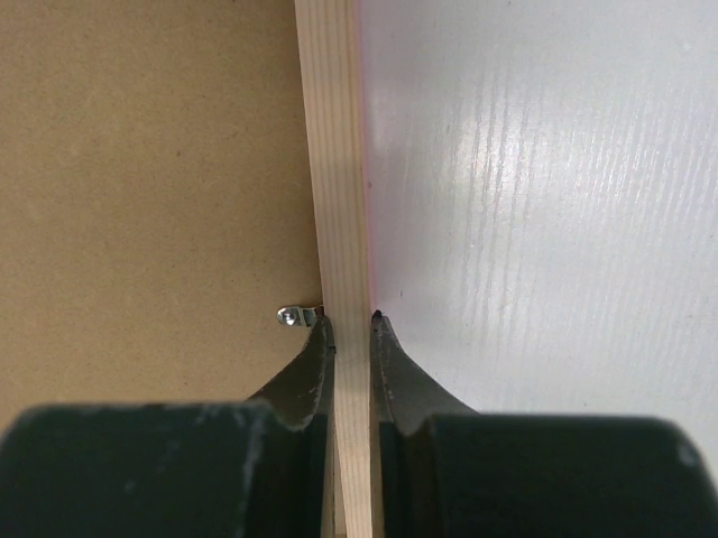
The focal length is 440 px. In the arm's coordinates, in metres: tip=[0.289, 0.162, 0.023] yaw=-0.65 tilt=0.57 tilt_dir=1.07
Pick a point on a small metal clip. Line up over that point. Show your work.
Small metal clip: at (293, 316)
Going straight down, the gripper lands at: (356, 319)
Offset right in the picture ~ -0.024 m
Offset up in the picture ~ 0.000 m
Picture right, in the arm's axes = (cos(yaw), sin(yaw)) = (cos(-0.65), sin(-0.65)) = (0.796, -0.605)
Picture up, in the arm's axes = (-sin(yaw), cos(yaw)) = (0.605, 0.796)
Move = offset right * picture right + offset up * picture up = -0.024 * (0.796, -0.605) + 0.000 * (0.605, 0.796) = (-0.019, 0.015) m
Goal = tip + move = (0.289, 0.162) + (-0.019, 0.015) = (0.270, 0.177) m
Length of the move = sqrt((-0.019)**2 + 0.015**2) = 0.024 m
Lined up before moving (within 0.02 m)? 0.024 >= 0.02, so no
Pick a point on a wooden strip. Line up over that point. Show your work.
Wooden strip: at (325, 21)
Going straight down, the gripper lands at: (356, 319)
Offset right in the picture ~ -0.006 m
Offset up in the picture ~ 0.094 m
Picture right, in the arm's axes = (cos(yaw), sin(yaw)) = (cos(-0.65), sin(-0.65)) = (0.796, -0.605)
Picture up, in the arm's axes = (-sin(yaw), cos(yaw)) = (0.605, 0.796)
Move = offset right * picture right + offset up * picture up = -0.006 * (0.796, -0.605) + 0.094 * (0.605, 0.796) = (0.052, 0.078) m
Goal = tip + move = (0.289, 0.162) + (0.052, 0.078) = (0.341, 0.240) m
Length of the move = sqrt(0.052**2 + 0.078**2) = 0.094 m
Lined up before moving (within 0.02 m)? 0.094 >= 0.02, so no
